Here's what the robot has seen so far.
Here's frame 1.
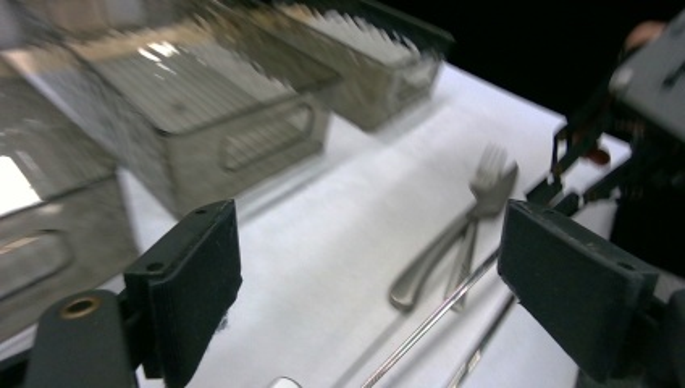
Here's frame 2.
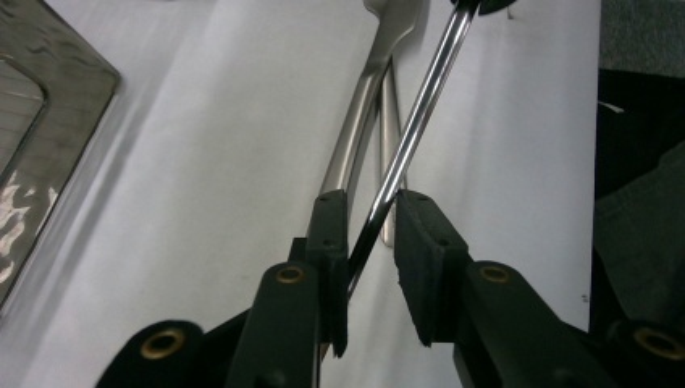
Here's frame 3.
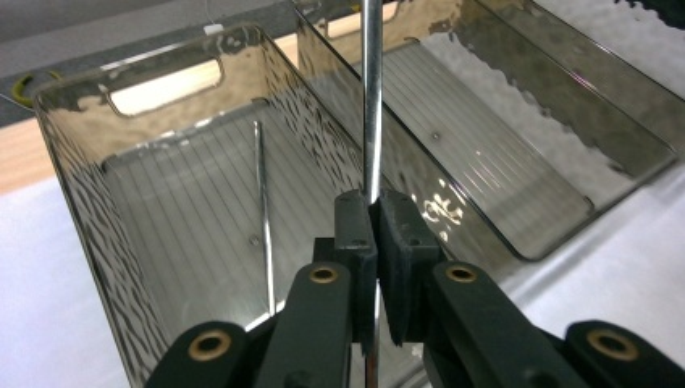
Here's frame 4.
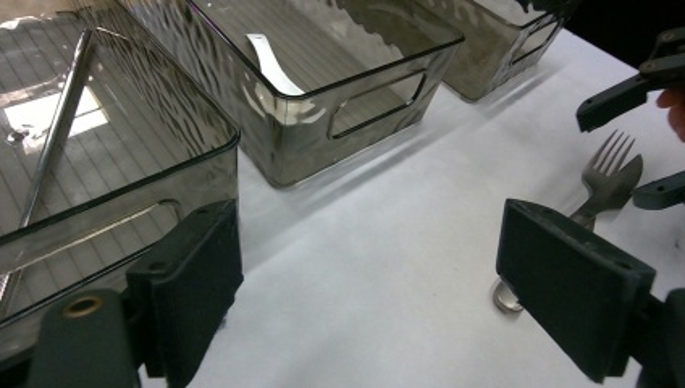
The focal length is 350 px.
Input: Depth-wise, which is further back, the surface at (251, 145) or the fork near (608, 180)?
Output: fork near (608, 180)
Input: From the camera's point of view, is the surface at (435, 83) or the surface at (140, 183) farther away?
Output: surface at (435, 83)
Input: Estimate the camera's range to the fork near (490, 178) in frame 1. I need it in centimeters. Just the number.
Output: 34.9
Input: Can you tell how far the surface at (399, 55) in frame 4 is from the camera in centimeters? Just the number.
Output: 29.0
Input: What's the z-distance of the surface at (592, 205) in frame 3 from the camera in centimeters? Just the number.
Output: 29.3
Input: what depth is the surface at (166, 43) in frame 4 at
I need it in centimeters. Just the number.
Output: 26.4
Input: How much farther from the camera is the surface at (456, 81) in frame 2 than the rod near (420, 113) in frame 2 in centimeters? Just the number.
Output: 8.7
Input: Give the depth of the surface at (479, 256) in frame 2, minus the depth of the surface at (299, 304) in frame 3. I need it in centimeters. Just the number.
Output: 9.0
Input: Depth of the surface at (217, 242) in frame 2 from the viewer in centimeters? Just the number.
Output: 16.4
